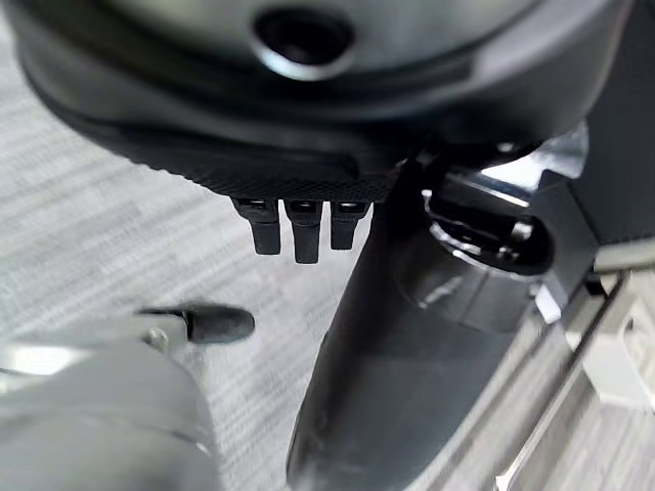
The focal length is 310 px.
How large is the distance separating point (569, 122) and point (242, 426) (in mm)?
675

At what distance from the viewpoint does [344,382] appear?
7.8 cm

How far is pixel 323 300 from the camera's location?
68.8 centimetres

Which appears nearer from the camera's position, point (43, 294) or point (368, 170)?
point (368, 170)

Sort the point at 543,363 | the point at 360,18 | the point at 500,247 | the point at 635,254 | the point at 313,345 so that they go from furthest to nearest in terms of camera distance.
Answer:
the point at 543,363
the point at 635,254
the point at 313,345
the point at 500,247
the point at 360,18

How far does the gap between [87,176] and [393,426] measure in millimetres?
671

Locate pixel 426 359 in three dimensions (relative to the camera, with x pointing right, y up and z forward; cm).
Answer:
(1.8, -2.2, 6.6)

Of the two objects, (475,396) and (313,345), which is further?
(313,345)

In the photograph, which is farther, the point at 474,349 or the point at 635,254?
the point at 635,254

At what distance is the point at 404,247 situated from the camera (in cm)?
6.1

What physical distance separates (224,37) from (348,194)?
0.044m

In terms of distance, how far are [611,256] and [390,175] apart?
1102 millimetres

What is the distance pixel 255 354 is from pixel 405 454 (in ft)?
1.923

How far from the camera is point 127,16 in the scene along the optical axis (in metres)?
0.040

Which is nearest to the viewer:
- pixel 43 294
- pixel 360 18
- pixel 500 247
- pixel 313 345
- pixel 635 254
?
pixel 360 18

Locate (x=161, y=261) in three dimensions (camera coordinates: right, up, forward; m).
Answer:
(-0.329, -0.007, 0.565)

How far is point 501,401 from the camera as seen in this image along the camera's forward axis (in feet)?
2.781

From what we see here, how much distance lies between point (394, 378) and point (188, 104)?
0.066 meters

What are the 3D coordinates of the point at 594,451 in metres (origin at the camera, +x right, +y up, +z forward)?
(0.807, -0.622, 0.985)

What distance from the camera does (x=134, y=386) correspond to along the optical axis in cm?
24.7

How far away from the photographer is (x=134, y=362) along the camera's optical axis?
28.3cm

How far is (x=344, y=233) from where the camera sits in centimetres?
15.8

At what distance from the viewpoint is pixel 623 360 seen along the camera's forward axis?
0.852 metres
